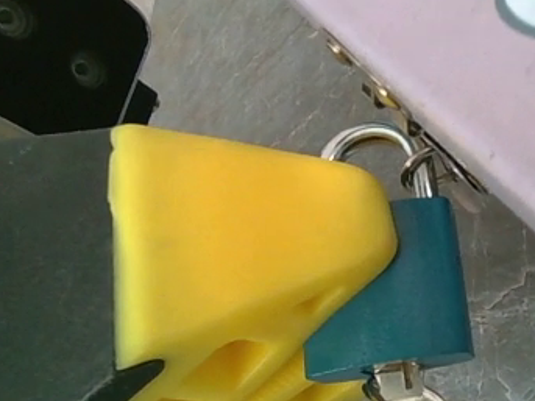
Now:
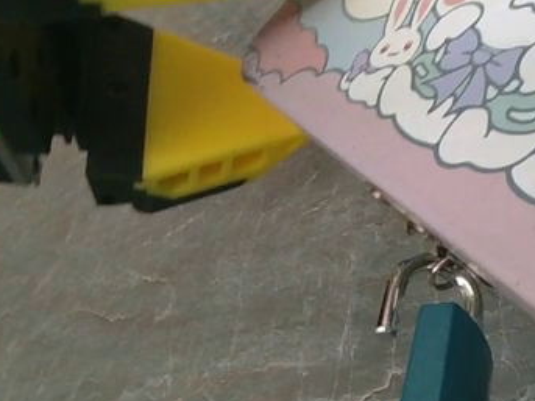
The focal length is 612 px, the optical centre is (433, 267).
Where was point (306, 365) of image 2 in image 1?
hidden
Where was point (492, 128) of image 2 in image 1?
moved
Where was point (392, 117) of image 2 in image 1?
moved
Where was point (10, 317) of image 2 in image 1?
hidden
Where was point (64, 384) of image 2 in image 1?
hidden
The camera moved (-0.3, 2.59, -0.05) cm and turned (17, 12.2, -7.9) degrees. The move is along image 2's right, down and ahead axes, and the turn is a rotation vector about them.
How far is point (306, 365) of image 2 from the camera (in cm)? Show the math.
Same point in image 1: hidden, so can't triangulate
Depth ≈ 20.3 cm
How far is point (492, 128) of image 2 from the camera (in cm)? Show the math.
Same point in image 1: it moved, so can't triangulate
Depth ≈ 9.3 cm
